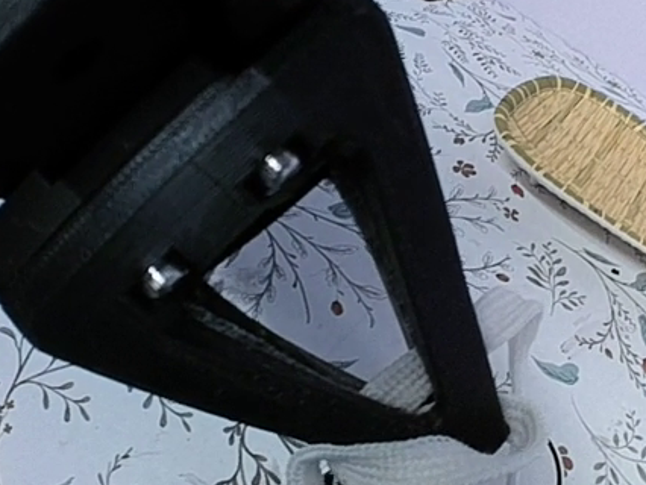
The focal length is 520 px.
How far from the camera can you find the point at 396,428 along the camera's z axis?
0.08 metres

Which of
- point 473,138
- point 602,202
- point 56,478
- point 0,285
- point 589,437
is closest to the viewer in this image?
point 0,285

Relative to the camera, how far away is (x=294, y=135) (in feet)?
0.21

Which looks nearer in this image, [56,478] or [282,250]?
[56,478]

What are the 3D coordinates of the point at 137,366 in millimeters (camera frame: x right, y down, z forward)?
(-25, 17, 65)

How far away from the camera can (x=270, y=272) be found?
25.5 centimetres

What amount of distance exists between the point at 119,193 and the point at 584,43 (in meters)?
0.62

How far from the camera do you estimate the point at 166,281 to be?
0.208 ft

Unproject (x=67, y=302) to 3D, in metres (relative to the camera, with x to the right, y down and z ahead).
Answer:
(-0.032, 0.008, 0.059)

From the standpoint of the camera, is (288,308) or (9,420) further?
(288,308)

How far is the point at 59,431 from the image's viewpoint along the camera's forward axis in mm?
183

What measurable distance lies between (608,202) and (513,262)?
0.11 metres

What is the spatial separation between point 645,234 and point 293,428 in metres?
0.32

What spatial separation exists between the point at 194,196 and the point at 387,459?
0.175 ft

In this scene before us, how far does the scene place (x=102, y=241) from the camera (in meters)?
0.06

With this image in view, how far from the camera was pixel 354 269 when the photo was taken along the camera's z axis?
265 millimetres

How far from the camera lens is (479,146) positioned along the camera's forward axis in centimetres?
35.7

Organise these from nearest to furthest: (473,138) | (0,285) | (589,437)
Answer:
(0,285), (589,437), (473,138)

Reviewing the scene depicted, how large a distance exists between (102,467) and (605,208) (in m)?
0.33

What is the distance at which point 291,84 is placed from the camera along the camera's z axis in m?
0.06

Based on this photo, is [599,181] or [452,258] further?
[599,181]

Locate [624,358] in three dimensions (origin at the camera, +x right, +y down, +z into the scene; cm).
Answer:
(16.8, 6.4, 25.0)

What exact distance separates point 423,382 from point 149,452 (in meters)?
0.14
